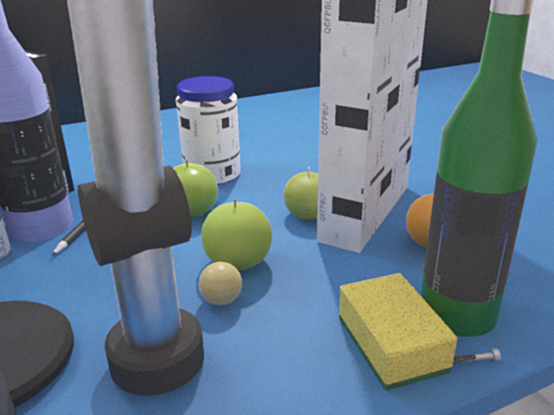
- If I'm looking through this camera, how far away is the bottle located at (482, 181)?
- The camera's distance to the bottle located at (482, 181) comes out to 0.442 m.
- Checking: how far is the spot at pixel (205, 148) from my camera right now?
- The camera sees the spot at pixel (205, 148) at a depth of 0.768 m.
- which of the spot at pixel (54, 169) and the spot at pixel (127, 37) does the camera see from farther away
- When the spot at pixel (54, 169) and the spot at pixel (127, 37) are compared by camera distance, the farther is the spot at pixel (54, 169).
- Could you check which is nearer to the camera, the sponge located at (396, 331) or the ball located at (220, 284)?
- The sponge located at (396, 331) and the ball located at (220, 284) differ in depth, and the closer of them is the sponge.
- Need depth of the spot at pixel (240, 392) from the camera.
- From the viewpoint of this photo, the spot at pixel (240, 392) is 0.465 m away.
